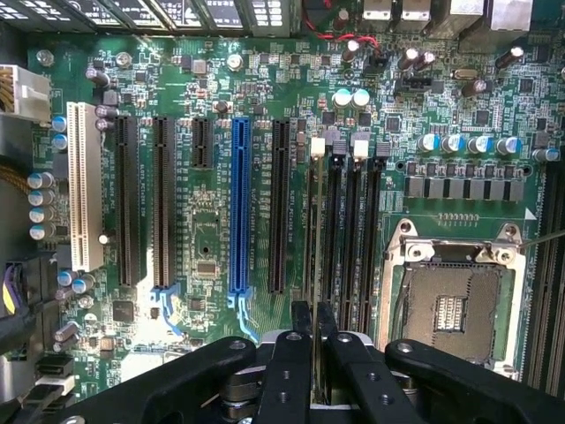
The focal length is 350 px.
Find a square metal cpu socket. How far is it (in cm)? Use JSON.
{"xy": [455, 299], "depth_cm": 18.7}
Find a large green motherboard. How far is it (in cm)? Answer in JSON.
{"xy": [291, 87], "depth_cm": 17.8}
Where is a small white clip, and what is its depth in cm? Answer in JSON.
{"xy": [318, 147], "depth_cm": 16.4}
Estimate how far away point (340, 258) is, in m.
0.19
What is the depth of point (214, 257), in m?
0.19
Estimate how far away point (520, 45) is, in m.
0.17
